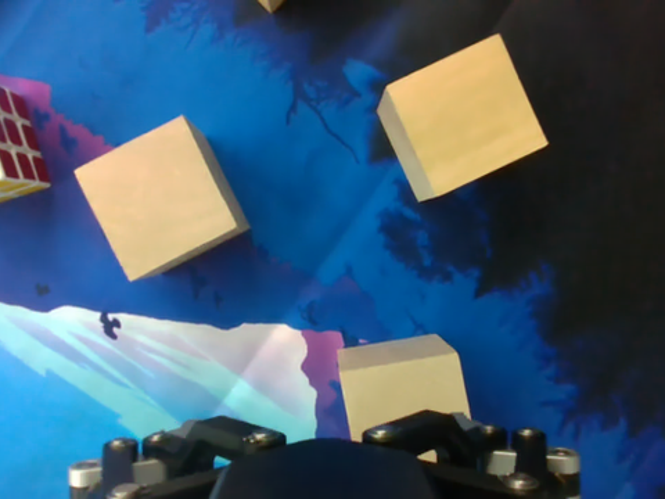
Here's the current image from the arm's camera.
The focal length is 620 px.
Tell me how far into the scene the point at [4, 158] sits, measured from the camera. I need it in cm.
30.6

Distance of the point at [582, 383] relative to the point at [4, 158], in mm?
331

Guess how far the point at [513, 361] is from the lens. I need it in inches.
14.2

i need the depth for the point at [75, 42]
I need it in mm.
351

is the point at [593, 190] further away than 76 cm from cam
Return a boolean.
false

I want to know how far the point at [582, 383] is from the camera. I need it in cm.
36.2

